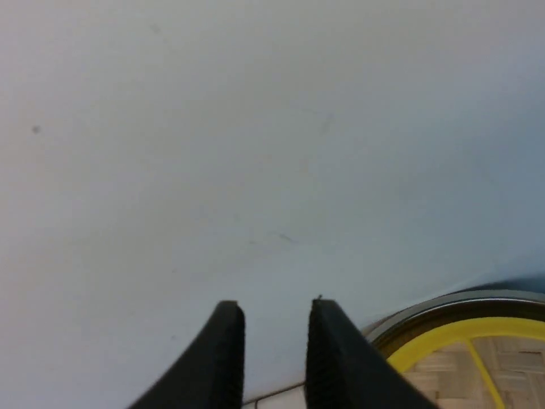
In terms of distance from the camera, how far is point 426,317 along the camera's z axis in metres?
0.375

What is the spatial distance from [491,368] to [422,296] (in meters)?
0.075

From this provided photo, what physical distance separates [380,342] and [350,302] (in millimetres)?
44

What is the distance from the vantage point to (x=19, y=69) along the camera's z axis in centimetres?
18.6

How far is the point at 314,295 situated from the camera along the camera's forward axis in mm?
343

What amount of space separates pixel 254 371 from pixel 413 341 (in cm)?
12.7

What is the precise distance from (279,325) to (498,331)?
0.524 ft

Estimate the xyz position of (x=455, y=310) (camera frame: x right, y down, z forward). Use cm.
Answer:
(13.3, 7.7, 37.6)

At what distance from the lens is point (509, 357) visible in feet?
1.241

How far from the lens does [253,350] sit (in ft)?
1.258

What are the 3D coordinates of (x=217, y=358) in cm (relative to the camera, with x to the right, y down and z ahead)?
(-0.9, 2.6, 8.7)

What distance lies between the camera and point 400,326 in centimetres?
37.4

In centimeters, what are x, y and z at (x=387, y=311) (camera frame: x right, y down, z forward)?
(8.5, 7.9, 37.9)

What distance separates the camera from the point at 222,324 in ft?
0.332

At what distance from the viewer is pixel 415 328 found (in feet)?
1.245

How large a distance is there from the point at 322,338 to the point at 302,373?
35.4 cm

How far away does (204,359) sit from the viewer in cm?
8.8
